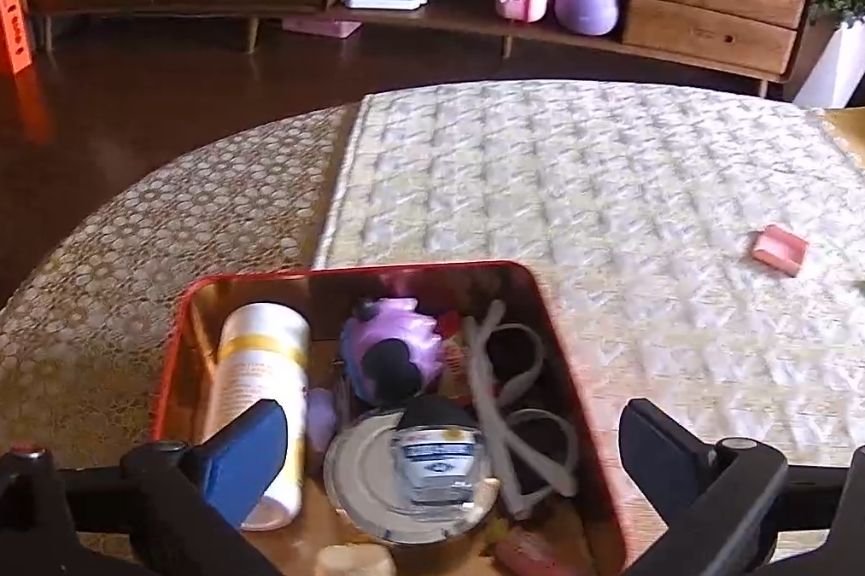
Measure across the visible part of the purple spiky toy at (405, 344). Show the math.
True size ≈ 4.8 cm
Edge pixels: (345, 364), (438, 334)
Apparent size = sqrt((438 - 345)^2 + (364 - 334)^2) = 98 px
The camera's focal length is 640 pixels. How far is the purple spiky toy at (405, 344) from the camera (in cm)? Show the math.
Distance from the camera = focal length * true size / apparent size = 640 * 4.8 / 98 = 31.3 cm
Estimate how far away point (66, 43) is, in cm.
193.5
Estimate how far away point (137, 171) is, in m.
1.370
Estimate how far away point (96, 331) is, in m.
0.361
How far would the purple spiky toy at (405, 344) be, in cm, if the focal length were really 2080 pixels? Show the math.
Distance from the camera = focal length * true size / apparent size = 2080 * 4.8 / 98 = 101.9 cm
